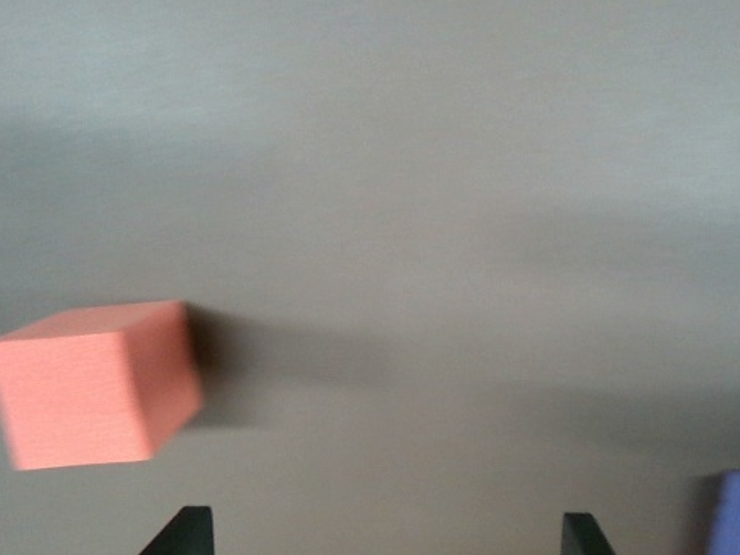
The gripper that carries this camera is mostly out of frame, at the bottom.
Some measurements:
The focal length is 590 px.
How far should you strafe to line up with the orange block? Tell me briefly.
Should be 5.2 inches to the left.

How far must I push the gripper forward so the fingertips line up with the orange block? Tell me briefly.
Around 3.5 inches to go.

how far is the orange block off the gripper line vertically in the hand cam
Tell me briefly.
Go 1.0 inches up.

